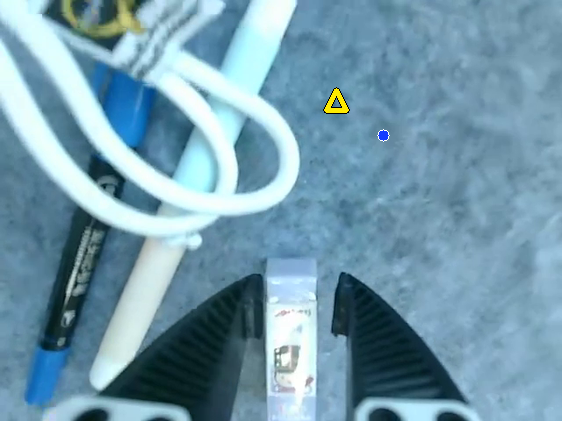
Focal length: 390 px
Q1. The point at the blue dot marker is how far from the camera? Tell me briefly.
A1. Depth: 0.119 metres.

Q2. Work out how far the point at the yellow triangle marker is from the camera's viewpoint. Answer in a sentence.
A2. I'd estimate 0.116 metres.

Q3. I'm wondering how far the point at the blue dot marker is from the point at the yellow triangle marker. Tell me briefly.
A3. Just about 0.018 metres.

